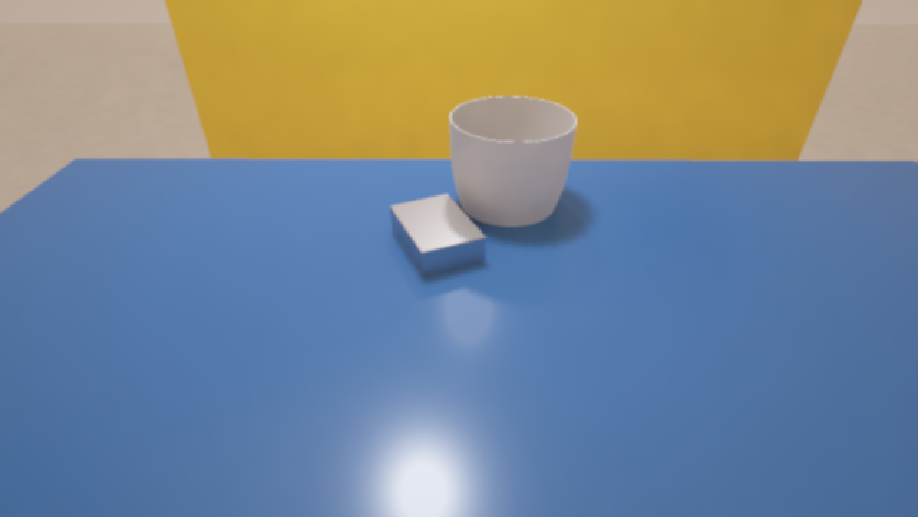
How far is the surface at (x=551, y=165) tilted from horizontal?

88°

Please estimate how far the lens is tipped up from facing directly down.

54°

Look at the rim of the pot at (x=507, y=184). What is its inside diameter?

11.3 centimeters

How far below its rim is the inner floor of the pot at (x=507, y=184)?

8.0 centimeters

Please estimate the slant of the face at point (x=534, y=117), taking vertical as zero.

1°

